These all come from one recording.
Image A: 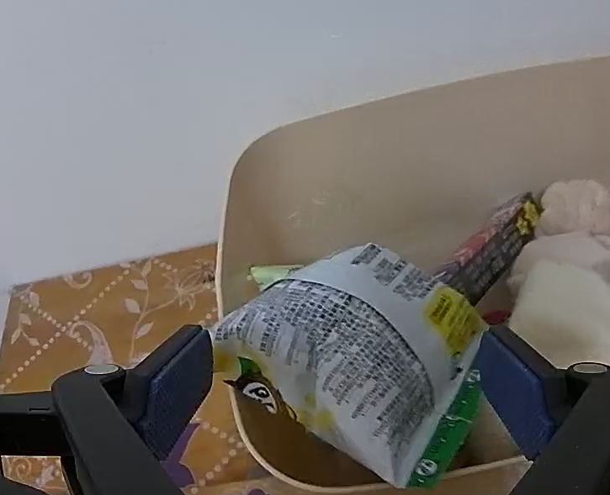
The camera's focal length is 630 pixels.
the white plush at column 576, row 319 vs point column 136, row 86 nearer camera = The white plush at column 576, row 319
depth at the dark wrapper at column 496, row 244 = 315 millimeters
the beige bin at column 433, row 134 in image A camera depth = 339 millimeters
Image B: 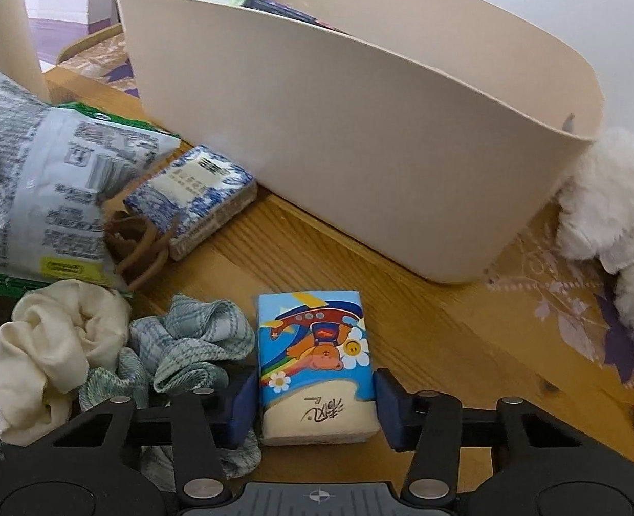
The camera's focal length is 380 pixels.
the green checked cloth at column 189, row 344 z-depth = 125 millimeters
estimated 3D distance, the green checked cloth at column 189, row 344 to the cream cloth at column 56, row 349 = 49 millimeters
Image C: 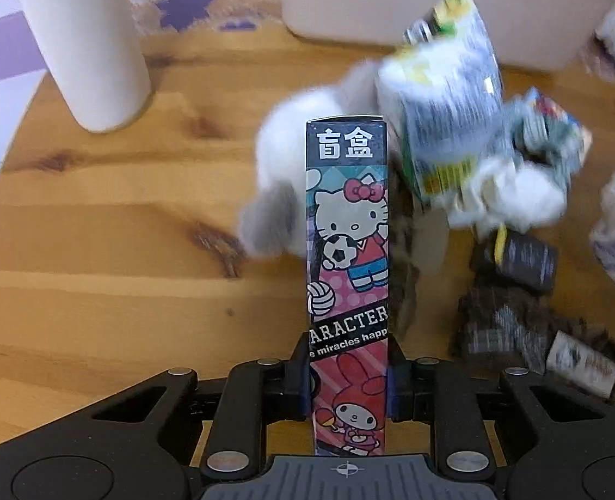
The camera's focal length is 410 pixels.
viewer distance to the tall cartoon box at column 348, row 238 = 108 millimeters
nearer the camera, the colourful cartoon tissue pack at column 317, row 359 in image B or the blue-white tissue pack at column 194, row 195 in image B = The colourful cartoon tissue pack
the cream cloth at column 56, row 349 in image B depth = 104 millimeters
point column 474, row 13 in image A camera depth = 335 millimeters
